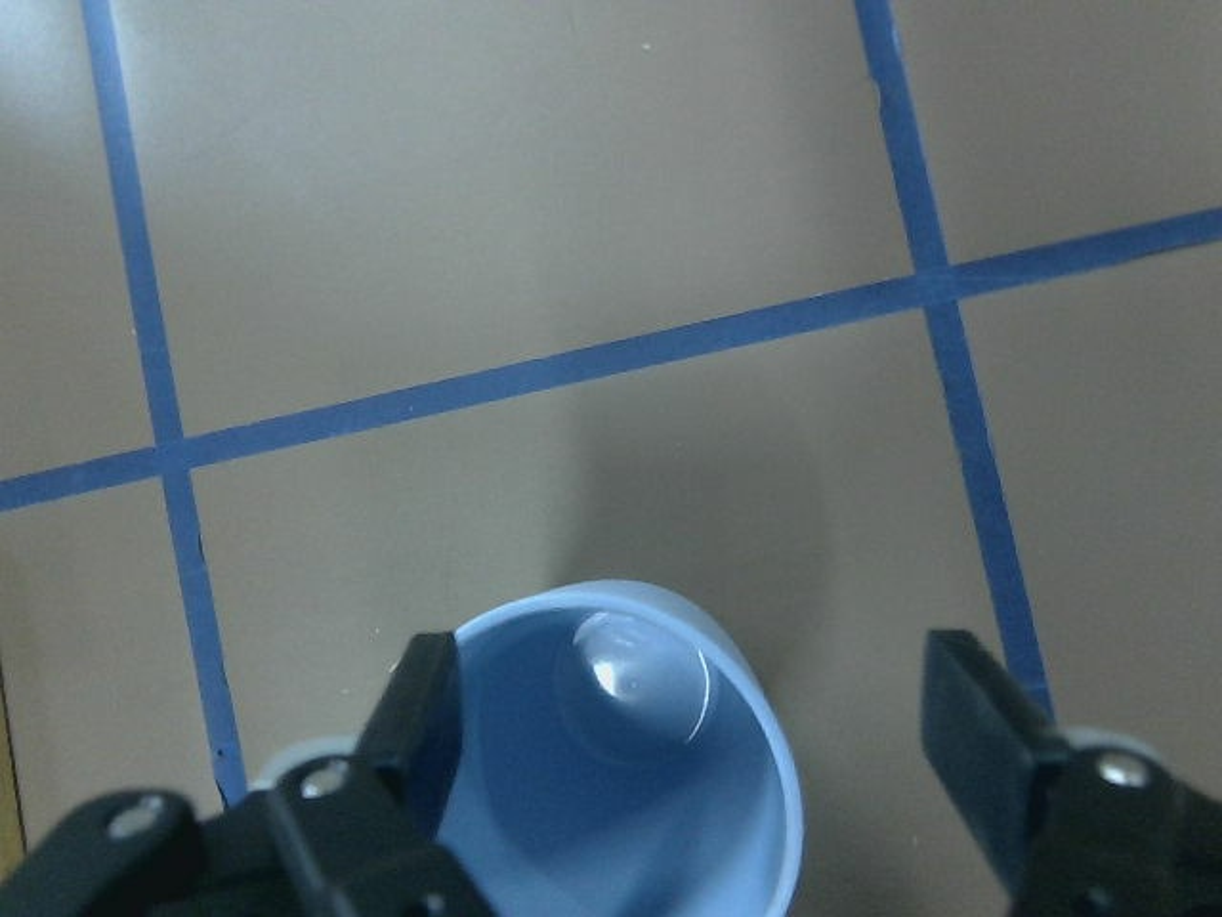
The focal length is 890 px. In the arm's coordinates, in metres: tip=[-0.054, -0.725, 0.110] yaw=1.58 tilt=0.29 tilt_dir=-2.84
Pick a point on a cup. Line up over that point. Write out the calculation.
Cup: at (629, 805)
Spot straight below the gripper: (704, 613)
Gap right in the image: about -0.020 m
Gap up in the image: about -0.050 m
Image right, in the arm's axes = (cos(yaw), sin(yaw)) = (cos(1.58), sin(1.58)) = (-0.009, 1.000)
Image up, in the arm's axes = (-sin(yaw), cos(yaw)) = (-1.000, -0.009)
Move = gap right * image right + gap up * image up = -0.020 * (-0.009, 1.000) + (-0.050) * (-1.000, -0.009) = (0.050, -0.020) m
Goal = tip + move = (-0.054, -0.725) + (0.050, -0.020) = (-0.004, -0.745) m
Length of the move = sqrt(0.050^2 + (-0.020)^2) = 0.054 m
Lined up to begin with (within 0.02 m)? 0.054 >= 0.02, so no
